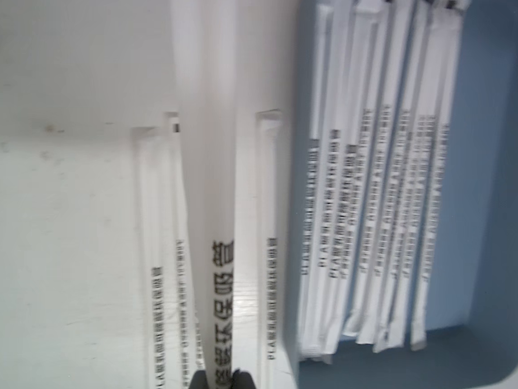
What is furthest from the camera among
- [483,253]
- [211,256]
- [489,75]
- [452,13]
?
[483,253]

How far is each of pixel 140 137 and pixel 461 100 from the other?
0.228 metres

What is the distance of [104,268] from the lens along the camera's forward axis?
0.607 ft

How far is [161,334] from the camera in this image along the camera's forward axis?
20.1cm

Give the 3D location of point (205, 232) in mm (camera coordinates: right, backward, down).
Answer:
(-13, -71, 9)

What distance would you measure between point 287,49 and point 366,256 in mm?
147

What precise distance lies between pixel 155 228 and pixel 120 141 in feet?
0.180

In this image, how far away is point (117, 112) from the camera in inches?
6.95

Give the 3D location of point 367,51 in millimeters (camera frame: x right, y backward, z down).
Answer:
(69, -210, -85)

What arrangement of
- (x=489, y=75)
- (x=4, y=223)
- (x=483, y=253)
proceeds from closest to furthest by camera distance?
(x=4, y=223)
(x=489, y=75)
(x=483, y=253)

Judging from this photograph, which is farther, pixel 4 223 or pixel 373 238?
pixel 373 238

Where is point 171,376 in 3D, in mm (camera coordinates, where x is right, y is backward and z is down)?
(-64, -207, 124)

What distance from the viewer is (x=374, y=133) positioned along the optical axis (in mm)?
222

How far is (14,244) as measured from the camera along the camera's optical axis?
0.168 meters

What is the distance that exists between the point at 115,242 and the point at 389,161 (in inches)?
7.73

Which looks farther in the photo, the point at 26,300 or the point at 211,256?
the point at 26,300

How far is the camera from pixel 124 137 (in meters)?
0.179

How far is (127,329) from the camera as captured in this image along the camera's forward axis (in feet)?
0.637

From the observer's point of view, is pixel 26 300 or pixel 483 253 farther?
pixel 483 253

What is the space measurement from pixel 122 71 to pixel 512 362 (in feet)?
1.100

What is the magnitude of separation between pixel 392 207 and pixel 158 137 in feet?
0.564

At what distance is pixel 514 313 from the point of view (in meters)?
0.249

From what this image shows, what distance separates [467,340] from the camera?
26.8 centimetres
